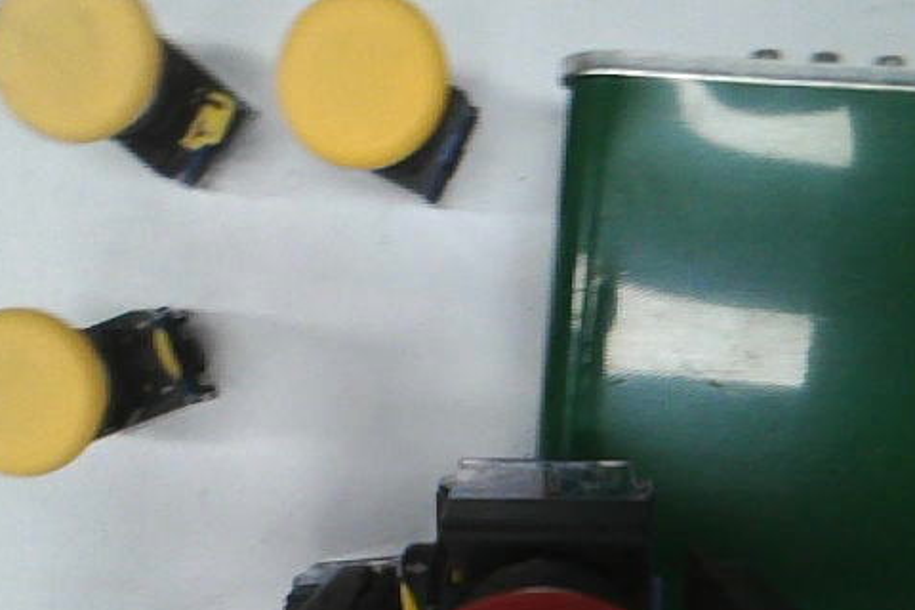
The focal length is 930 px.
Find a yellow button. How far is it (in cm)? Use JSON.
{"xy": [365, 82], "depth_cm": 20.6}
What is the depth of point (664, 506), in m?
0.22
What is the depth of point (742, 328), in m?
0.22
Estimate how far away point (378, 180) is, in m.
0.28
